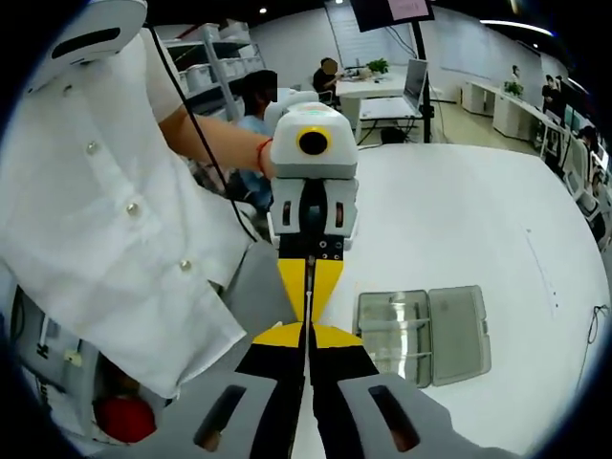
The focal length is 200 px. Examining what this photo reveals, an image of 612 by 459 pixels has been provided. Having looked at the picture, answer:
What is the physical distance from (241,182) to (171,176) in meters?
1.044

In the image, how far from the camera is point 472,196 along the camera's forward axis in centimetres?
42.6

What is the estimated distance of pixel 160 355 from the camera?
0.146 metres

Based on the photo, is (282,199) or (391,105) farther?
(391,105)

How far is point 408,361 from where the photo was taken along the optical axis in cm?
24.6

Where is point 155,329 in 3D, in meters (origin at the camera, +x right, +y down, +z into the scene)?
(-0.155, 0.098, 0.147)

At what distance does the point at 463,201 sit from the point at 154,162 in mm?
657

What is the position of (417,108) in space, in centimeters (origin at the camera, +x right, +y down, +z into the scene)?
(45.5, -51.4, 61.8)

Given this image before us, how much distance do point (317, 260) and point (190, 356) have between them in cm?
19.3

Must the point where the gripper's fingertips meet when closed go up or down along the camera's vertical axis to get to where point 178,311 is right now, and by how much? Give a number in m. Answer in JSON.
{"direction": "down", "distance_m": 0.021}

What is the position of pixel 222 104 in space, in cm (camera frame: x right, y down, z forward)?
(-98.3, -151.2, 186.4)

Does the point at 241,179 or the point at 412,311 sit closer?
the point at 412,311

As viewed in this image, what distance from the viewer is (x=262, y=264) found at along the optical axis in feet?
0.999

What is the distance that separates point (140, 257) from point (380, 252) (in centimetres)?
40.6

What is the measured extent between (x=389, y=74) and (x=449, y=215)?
12.134 ft

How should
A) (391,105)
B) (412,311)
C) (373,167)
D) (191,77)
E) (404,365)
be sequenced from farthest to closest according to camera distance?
(191,77) > (391,105) > (373,167) > (412,311) > (404,365)

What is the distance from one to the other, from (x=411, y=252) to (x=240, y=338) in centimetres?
35.7

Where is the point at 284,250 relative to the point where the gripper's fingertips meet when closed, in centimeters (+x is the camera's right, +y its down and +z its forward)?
(-2.2, -4.9, 3.6)

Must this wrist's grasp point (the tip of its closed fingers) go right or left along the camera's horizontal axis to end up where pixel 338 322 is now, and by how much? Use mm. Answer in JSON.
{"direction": "right", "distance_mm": 53}

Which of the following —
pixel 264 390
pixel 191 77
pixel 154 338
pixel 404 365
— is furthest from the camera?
pixel 191 77

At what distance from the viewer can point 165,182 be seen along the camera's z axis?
19.0 cm

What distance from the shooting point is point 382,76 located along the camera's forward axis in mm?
2193

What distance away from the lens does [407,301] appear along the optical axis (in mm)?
316

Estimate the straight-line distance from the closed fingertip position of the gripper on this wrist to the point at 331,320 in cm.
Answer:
23.3

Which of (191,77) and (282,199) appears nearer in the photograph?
(282,199)

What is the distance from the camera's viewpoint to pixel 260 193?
3.495 feet

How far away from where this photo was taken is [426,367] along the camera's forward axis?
0.691 feet
